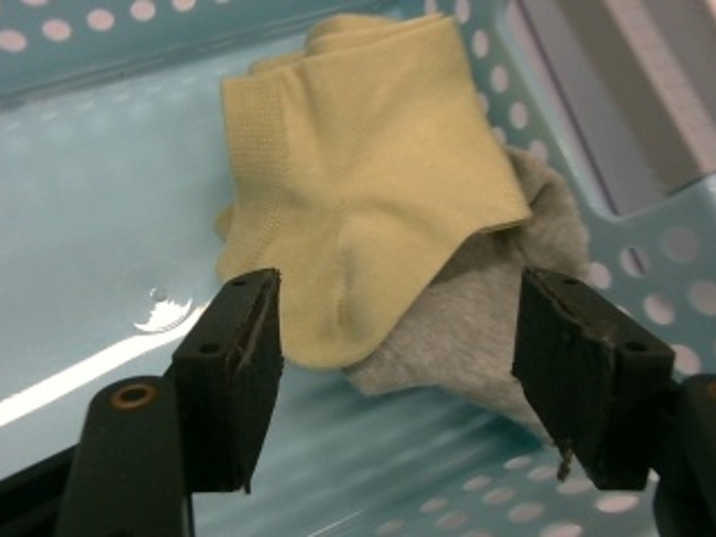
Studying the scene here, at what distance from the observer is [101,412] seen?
0.063 meters

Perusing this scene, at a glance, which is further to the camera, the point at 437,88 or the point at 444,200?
the point at 437,88

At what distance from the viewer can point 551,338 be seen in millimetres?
86

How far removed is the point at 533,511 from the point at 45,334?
0.524 feet

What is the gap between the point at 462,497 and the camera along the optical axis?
5.58 inches

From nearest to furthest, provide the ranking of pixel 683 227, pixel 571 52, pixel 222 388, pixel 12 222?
pixel 222 388
pixel 683 227
pixel 571 52
pixel 12 222

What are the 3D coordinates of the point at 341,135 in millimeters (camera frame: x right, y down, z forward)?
(-5, -41, 151)

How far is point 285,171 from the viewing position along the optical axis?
14.6 cm

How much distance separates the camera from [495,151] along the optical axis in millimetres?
157

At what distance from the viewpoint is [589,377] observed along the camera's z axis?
0.245 ft

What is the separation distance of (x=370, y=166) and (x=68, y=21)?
0.388 feet

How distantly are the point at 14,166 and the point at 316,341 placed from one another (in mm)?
132

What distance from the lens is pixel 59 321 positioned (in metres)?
0.165

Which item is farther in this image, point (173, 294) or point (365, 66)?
point (173, 294)

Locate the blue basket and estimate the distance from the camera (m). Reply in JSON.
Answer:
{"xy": [21, 211], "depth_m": 0.172}

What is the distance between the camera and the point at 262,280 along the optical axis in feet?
0.311

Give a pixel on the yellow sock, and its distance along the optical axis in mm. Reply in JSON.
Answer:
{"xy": [368, 191], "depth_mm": 146}

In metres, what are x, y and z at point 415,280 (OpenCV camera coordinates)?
(0.016, 0.003, 0.133)

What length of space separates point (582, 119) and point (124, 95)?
0.166 metres
